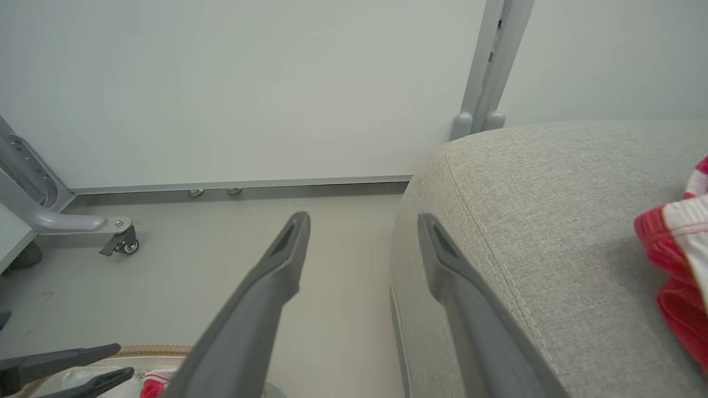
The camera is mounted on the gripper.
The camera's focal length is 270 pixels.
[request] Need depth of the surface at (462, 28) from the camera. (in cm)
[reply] Its depth is about 45.8 centimetres.
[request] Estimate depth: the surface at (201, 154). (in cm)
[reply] Its depth is about 60.7 centimetres.
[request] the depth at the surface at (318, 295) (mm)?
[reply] Maybe 524 millimetres.
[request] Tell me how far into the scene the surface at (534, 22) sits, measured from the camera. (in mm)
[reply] The surface at (534, 22) sits about 452 millimetres away.
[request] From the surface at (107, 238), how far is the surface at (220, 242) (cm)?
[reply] Roughly 29.2 centimetres.
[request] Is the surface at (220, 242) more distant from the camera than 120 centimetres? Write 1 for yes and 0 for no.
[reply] 0
